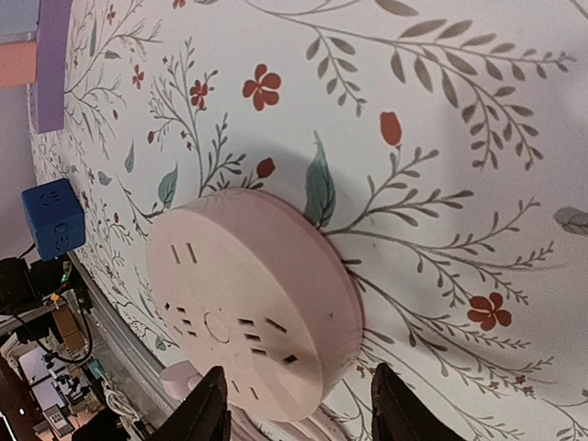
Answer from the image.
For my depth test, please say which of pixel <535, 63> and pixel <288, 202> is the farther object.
Pixel <288, 202> is further away.
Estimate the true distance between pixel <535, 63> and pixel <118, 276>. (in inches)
They're about 12.8 inches apart.
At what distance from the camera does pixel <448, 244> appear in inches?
Somewhere near 3.3 inches.
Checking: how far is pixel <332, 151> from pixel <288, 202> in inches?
Just about 1.0 inches.
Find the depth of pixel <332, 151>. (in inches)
About 3.8 inches.
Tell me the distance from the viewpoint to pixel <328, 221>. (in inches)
About 4.1 inches.
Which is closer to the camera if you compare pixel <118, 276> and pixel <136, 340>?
I'd say pixel <118, 276>.
